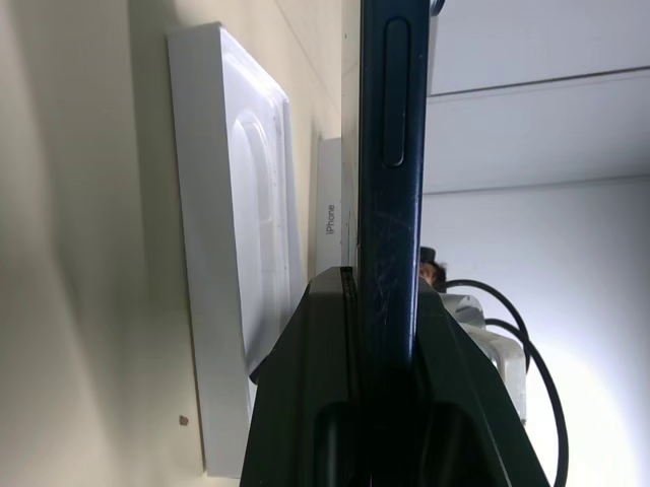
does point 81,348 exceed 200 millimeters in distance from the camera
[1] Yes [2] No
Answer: 2
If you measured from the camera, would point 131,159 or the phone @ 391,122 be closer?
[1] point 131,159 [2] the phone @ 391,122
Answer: 2
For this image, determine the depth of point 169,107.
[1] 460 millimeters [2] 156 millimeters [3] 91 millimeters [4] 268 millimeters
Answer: 2
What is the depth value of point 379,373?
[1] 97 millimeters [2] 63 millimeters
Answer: 2
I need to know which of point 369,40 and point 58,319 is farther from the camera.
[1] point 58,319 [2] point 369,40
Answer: 1
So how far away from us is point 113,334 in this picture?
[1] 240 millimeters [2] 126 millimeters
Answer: 2
